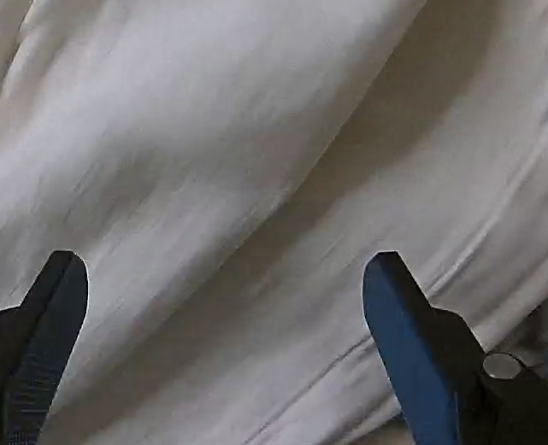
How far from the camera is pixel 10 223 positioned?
0.150 metres

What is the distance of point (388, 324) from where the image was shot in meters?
0.110

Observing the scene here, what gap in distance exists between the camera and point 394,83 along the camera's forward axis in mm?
154

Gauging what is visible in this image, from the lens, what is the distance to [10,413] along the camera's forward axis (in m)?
0.076

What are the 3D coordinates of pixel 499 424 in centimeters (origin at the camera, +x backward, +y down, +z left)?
(-7.1, 3.2, -3.4)

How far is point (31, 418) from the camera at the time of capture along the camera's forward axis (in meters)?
0.086

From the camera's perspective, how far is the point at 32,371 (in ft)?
0.293

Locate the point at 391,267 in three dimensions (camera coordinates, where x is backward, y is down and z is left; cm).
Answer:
(-11.4, 1.0, -2.5)

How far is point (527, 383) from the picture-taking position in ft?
0.260

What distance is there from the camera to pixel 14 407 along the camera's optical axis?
0.079 meters

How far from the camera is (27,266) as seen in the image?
6.11 inches
